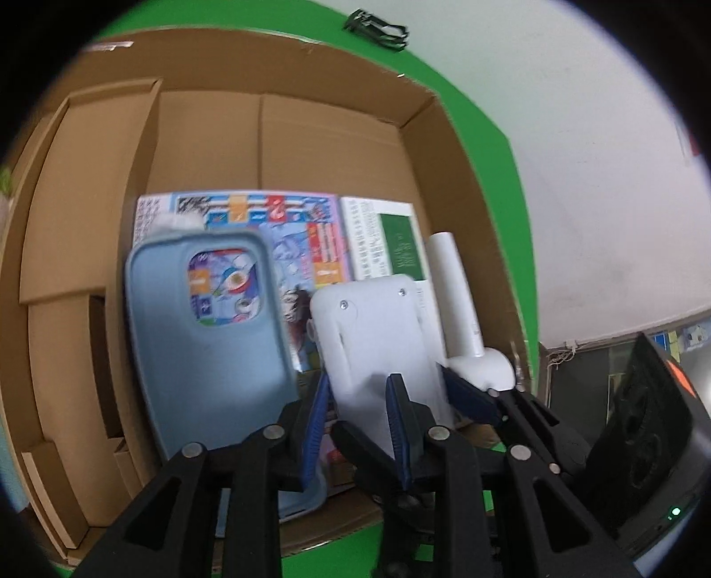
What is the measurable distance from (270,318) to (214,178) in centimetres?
12.8

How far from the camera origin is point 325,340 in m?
0.136

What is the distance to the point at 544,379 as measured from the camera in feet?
5.059

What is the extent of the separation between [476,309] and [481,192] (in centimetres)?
11.4

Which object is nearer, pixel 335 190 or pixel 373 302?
pixel 373 302

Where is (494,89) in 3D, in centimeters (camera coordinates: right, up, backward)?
(37.4, 59.2, -50.4)

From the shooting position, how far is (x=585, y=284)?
980 millimetres

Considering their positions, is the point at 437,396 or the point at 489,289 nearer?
the point at 437,396

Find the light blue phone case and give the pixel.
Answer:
(209, 338)

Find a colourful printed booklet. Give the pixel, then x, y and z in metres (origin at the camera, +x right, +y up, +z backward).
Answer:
(293, 231), at (-0.041, 0.046, -0.166)

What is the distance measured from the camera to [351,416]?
0.130 metres

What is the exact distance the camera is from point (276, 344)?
0.144m

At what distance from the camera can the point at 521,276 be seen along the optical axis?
0.401m

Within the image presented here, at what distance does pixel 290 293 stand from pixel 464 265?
0.587 feet

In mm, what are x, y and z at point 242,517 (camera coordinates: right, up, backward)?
(-27, -51, -45)

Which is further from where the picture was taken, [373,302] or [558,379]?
[558,379]

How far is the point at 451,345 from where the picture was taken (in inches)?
7.70

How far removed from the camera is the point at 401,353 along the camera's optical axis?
0.488 feet

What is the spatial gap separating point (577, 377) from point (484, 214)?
6.120ft
